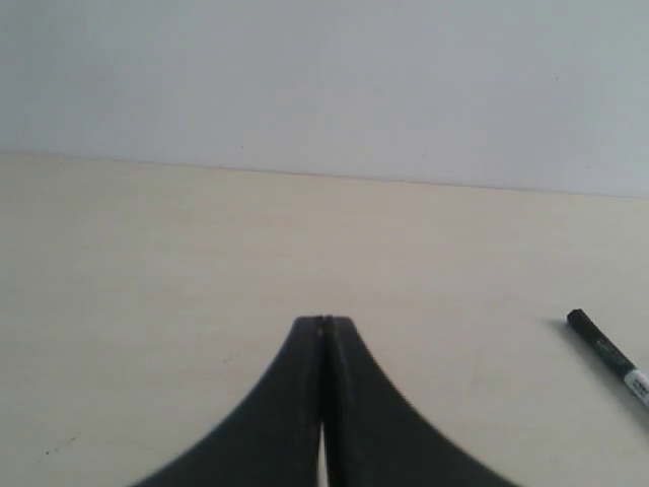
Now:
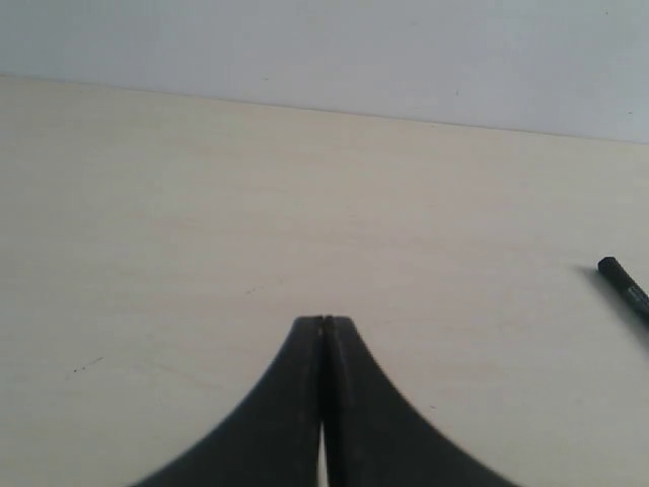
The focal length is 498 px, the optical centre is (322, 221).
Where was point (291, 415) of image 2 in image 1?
on the gripper
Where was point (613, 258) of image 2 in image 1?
[580, 310]
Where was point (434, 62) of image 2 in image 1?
[402, 126]
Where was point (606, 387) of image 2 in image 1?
[582, 442]
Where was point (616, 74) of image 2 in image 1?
[572, 132]
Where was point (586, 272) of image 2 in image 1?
[556, 325]
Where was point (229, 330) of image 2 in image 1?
[205, 402]
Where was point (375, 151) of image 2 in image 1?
[349, 212]
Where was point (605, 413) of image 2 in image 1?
[582, 470]
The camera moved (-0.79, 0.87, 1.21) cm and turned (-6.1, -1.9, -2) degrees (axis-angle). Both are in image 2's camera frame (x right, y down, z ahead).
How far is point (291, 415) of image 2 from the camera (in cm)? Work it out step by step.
Same point in image 1: it moves with the camera, so can't triangulate
Depth by eye ≈ 7.6 cm
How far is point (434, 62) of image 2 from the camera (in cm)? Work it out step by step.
Same point in image 1: (402, 126)
Lens distortion: small
Without the rotation = (402, 126) rotated by (6.1, 1.9, 2) degrees = (426, 72)
Disparity in y = 72 - 62 = 10 px
Pixels from centre = 72 - 221 = -149 px
Depth = (focal length * move down - pixels from centre * move ahead) / disparity = (498 * 0.87 - (-149) * 1.21) / 10 = (433.26 - (-180.29)) / 10 = 613.55 / 10 = 61.4 cm
